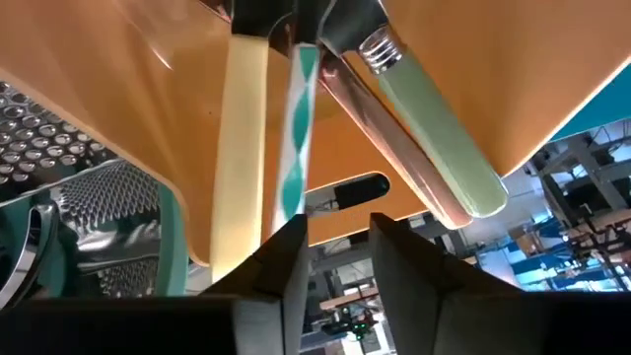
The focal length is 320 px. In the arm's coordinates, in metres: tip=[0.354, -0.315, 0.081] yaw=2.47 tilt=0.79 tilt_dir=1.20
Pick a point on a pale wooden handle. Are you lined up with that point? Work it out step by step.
Pale wooden handle: at (238, 192)
Where the gripper would land, going straight down: (285, 59)
Gap right in the image ~ -0.031 m
Gap up in the image ~ 0.011 m (measured parallel to the ground, though from here the point appears below the landing spot)
Image right, in the arm's axes = (cos(yaw), sin(yaw)) = (cos(2.47), sin(2.47)) = (-0.783, 0.622)
Image up, in the arm's axes = (-sin(yaw), cos(yaw)) = (-0.622, -0.783)
Move = gap right * image right + gap up * image up = -0.031 * (-0.783, 0.622) + 0.011 * (-0.622, -0.783) = (0.017, -0.028) m
Goal = tip + move = (0.354, -0.315) + (0.017, -0.028) = (0.371, -0.343) m
Distance to move = sqrt(0.017**2 + (-0.028)**2) = 0.033 m
Lined up (within 0.02 m)? 0.033 >= 0.02, so no
